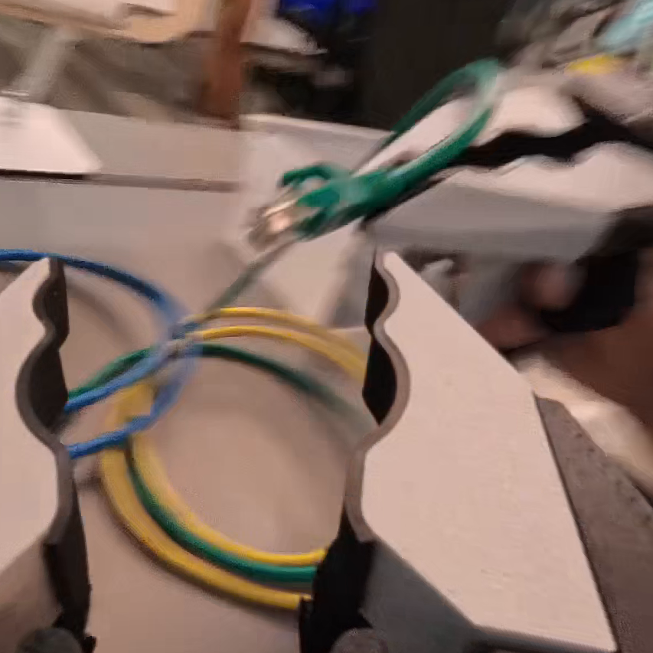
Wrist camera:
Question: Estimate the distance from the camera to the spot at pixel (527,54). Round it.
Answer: 312 centimeters

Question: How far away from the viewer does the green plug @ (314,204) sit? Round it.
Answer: 14 centimeters

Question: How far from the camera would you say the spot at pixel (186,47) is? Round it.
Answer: 454 centimeters

